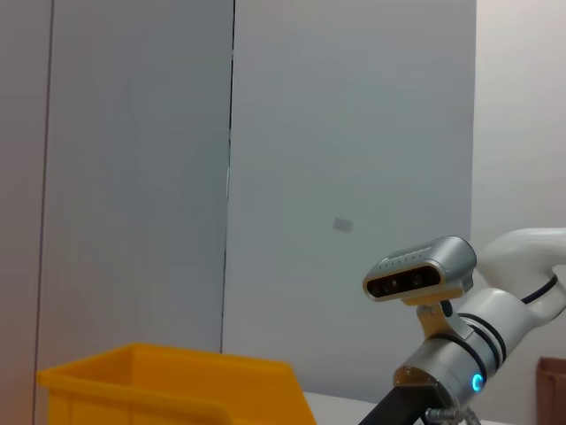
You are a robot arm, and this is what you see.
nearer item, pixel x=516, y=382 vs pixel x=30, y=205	pixel x=30, y=205
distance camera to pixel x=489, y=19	219.2 cm
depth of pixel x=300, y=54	92.2 cm
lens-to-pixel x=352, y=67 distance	90.5 cm
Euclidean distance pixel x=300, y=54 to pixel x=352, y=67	9.2 cm
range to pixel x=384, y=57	89.6 cm
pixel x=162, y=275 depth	74.1 cm
